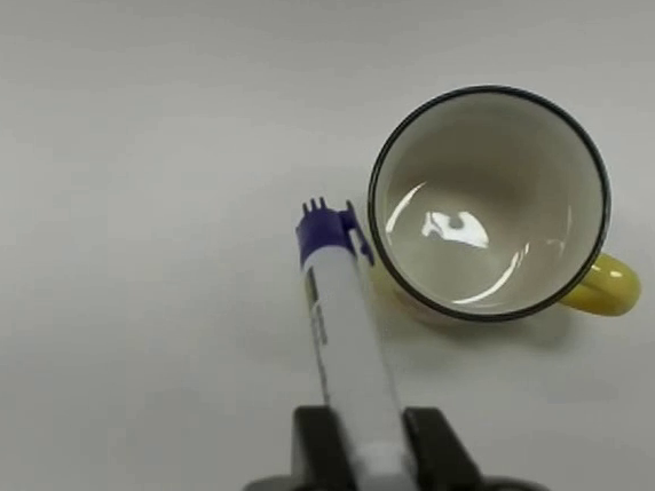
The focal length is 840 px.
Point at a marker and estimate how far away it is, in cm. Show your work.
Position in the image: (357, 385)
Opposite edges: (318, 367), (381, 354)
Span in the image = √((381 - 318)² + (367 - 354)²) = 64 px
Real span ≈ 1.4 cm
Depth = focal length · real span / span in the image = 840 · 1.4 / 64 = 18.4 cm
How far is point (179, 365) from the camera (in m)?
0.431
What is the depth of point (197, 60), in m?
0.436
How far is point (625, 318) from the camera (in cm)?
41.2
